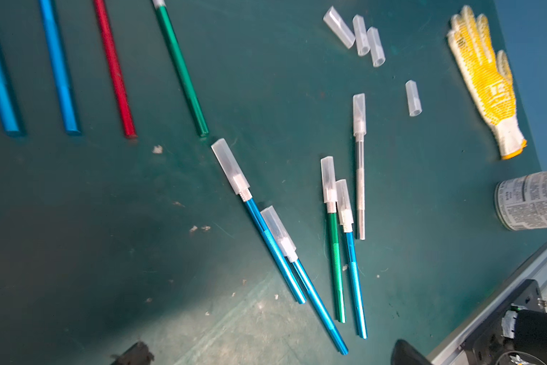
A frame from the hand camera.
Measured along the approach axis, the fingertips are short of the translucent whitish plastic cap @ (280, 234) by 10 cm.
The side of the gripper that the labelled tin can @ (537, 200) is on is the right.
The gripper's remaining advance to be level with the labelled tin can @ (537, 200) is 22 cm.
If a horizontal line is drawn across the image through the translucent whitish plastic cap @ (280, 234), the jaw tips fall below it.
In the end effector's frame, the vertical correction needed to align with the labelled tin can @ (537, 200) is 5 cm down.
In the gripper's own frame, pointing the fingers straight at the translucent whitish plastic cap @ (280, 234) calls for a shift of 1 cm right and 2 cm down.
